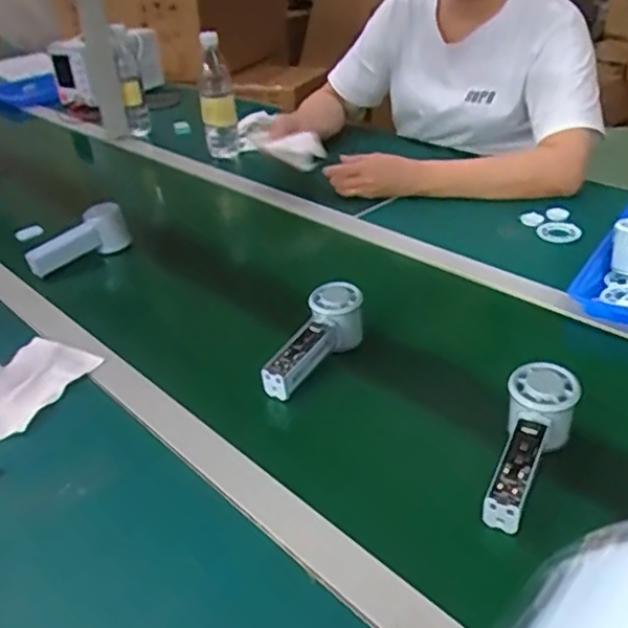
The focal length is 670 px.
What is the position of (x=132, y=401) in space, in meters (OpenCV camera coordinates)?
(-0.200, 0.096, 0.734)

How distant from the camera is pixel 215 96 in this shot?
1272mm

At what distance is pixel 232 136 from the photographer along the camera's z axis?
4.392ft

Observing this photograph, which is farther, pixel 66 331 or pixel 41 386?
pixel 66 331

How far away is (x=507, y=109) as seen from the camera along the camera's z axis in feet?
3.808

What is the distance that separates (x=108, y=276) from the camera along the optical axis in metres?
1.023

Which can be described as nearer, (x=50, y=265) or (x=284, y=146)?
(x=50, y=265)

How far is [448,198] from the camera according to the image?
3.457 ft

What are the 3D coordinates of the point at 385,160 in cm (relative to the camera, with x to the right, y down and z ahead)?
(11.4, -24.4, 106.1)

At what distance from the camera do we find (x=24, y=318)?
3.556 feet

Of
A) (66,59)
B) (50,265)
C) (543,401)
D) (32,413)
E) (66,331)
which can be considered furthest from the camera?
(66,59)

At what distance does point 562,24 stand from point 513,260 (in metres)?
0.395

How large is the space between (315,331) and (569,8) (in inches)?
29.42

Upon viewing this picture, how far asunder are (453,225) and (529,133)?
10.77 inches

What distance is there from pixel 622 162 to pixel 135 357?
6.059 ft

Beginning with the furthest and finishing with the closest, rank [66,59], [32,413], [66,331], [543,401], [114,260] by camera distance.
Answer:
[66,59], [66,331], [114,260], [32,413], [543,401]

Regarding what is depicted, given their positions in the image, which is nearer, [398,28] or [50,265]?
[50,265]

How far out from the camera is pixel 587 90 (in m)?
1.071

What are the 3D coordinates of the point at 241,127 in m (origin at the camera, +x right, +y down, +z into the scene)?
(-0.150, -0.386, 1.381)

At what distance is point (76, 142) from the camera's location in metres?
1.722

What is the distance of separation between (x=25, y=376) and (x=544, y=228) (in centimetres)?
69.3

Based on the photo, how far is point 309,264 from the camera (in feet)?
4.296

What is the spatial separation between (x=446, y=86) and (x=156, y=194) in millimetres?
713
